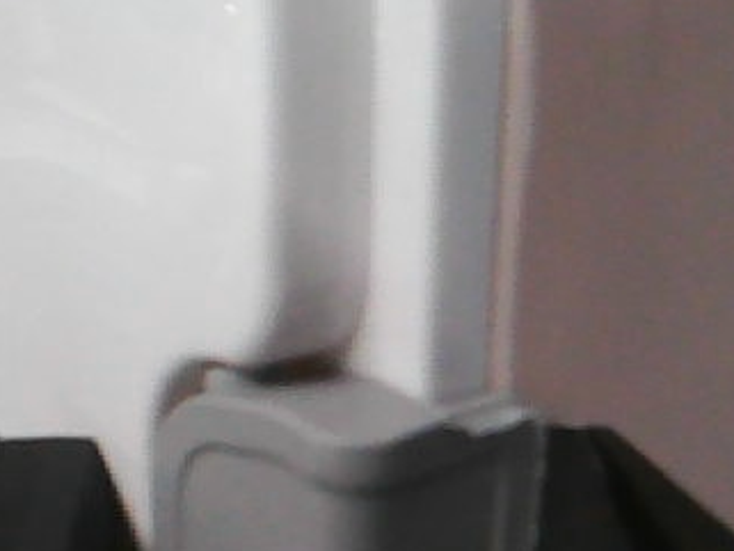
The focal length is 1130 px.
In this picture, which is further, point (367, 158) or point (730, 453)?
point (730, 453)

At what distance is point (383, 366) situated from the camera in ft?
0.34

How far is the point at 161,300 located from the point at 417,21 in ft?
0.12

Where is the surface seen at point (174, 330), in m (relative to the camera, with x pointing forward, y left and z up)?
(0.109, 0.019, -0.005)

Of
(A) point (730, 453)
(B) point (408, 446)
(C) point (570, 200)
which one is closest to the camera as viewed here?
(B) point (408, 446)

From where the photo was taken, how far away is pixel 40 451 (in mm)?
101

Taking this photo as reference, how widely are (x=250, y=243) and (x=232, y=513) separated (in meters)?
0.02

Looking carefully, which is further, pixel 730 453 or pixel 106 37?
pixel 730 453

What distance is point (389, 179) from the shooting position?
0.10 meters

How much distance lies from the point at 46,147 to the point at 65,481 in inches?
1.17

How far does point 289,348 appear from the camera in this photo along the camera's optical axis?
103mm

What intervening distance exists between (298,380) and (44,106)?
0.03 metres

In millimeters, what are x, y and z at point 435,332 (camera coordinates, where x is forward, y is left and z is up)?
(103, -6, -5)

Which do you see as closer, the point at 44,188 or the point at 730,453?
the point at 44,188

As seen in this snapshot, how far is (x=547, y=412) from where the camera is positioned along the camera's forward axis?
117 mm

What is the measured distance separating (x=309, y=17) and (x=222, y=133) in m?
0.01

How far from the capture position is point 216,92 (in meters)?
0.10

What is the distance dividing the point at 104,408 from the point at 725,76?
0.07 m

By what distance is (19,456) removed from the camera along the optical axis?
0.10m

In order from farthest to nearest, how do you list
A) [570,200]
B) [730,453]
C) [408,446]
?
[730,453], [570,200], [408,446]

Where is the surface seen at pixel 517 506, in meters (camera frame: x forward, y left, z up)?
(0.098, -0.012, -0.019)

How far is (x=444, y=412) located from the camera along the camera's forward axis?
10.1 centimetres

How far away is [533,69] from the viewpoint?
101mm
